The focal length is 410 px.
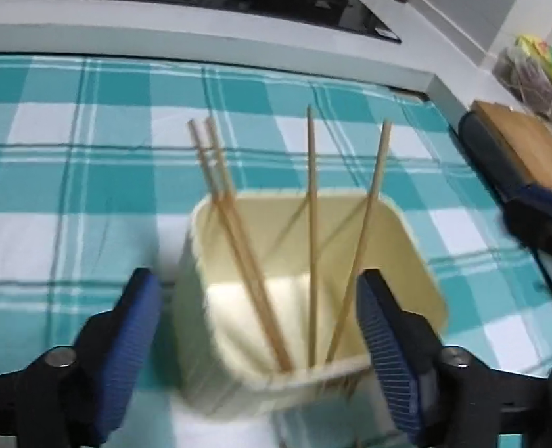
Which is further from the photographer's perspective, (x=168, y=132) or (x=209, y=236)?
(x=168, y=132)

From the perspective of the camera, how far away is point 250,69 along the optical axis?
59.8 centimetres

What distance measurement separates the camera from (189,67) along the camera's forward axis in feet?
1.801

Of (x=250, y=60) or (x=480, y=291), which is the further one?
(x=250, y=60)

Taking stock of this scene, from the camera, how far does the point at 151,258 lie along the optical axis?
357 millimetres

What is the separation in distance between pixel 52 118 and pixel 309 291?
0.353m

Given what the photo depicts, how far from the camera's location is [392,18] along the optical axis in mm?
862

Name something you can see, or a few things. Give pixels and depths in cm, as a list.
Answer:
- cream utensil holder (403, 265): 29.7 cm
- teal checked tablecloth (9, 186): 34.6 cm
- wooden cutting board (541, 146): 61.2 cm

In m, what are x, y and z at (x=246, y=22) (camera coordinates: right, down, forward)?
(-0.046, -0.323, 0.594)

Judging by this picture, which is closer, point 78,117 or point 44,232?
point 44,232

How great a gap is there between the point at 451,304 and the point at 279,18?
536 mm

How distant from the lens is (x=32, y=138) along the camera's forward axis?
0.391 meters

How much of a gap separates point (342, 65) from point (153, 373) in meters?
0.558

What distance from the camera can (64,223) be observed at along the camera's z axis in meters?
0.346

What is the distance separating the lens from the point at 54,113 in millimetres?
424

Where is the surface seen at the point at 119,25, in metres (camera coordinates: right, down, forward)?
(-0.219, -0.274, 0.487)

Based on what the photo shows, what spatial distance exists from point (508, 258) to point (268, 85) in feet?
1.446

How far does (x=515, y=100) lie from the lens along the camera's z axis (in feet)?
2.583
